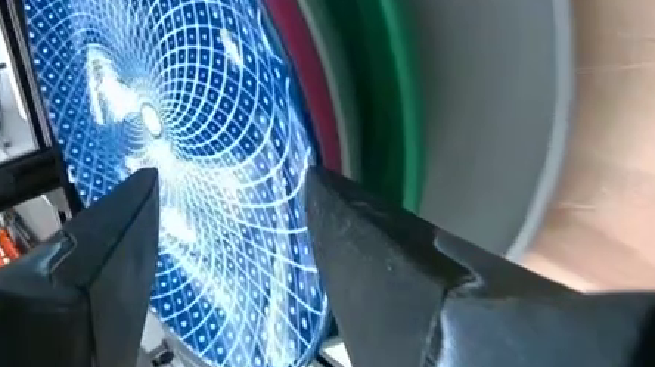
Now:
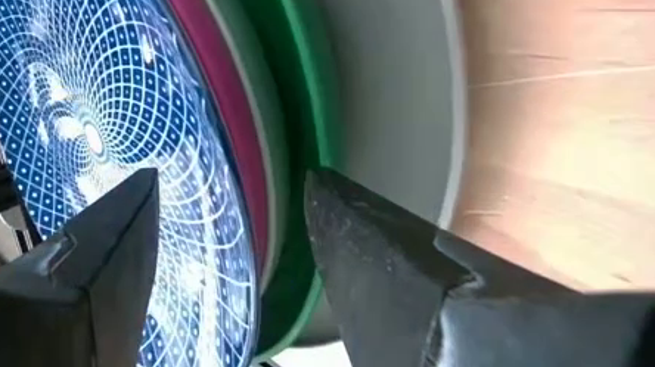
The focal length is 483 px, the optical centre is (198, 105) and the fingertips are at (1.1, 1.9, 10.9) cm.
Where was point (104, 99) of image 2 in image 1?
[165, 79]
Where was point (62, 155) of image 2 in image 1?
[116, 136]
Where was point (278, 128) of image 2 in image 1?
[354, 112]
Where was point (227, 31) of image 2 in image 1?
[310, 8]
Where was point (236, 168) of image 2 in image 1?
[318, 147]
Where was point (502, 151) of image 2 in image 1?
[604, 140]
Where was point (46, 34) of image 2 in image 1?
[105, 14]
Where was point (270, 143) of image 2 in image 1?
[347, 125]
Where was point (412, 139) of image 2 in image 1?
[501, 126]
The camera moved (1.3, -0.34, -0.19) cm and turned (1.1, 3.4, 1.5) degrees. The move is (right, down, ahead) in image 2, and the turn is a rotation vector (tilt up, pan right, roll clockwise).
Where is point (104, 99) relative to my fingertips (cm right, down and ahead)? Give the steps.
In image 1: (165, 79)
Lens distortion: small
With the camera's turn undone = (165, 79) rotated by (-1.1, -3.4, -1.5) degrees = (136, 89)
Disparity in x = 136 − 104 = 32 px
Pixels from centre = 136 − 198 = -62 px
Depth = (focal length × move right − pixels from centre × move ahead) ÷ disparity = (483 × 1.3 − (-62) × (-0.19)) ÷ 32 = (627.9 − 11.78) ÷ 32 = 616.12 ÷ 32 = 19.3 cm
Right of the camera = (x − centre x) × depth ÷ focal length = (104 − 198) × 19.3 ÷ 483 = -3.8 cm
Down from the camera = (y − centre y) × depth ÷ focal length = (99 − 105) × 19.3 ÷ 483 = -0.2 cm
Offset = (right, down, depth) − fingertips = (-3.8, -0.2, 19.3) − (1.1, 1.9, 10.9) = (-4.9, -2.1, 8.4) cm
Between the fingers? no
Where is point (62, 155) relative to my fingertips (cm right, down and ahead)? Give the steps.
In image 1: (116, 136)
Lens distortion: small
With the camera's turn undone = (116, 136) rotated by (-1.1, -3.4, -1.5) degrees = (87, 148)
Disparity in x = 87 − 62 = 25 px
Pixels from centre = 87 − 198 = -111 px
Depth = (focal length × move right − pixels from centre × move ahead) ÷ disparity = (483 × 1.3 − (-111) × (-0.19)) ÷ 25 = (627.9 − 21.09) ÷ 25 = 606.81 ÷ 25 = 24.3 cm
Right of the camera = (x − centre x) × depth ÷ focal length = (62 − 198) × 24.3 ÷ 483 = -6.8 cm
Down from the camera = (y − centre y) × depth ÷ focal length = (155 − 105) × 24.3 ÷ 483 = 2.5 cm
Offset = (right, down, depth) − fingertips = (-6.8, 2.5, 24.3) − (1.1, 1.9, 10.9) = (-7.9, 0.6, 13.4) cm
Between the fingers? no
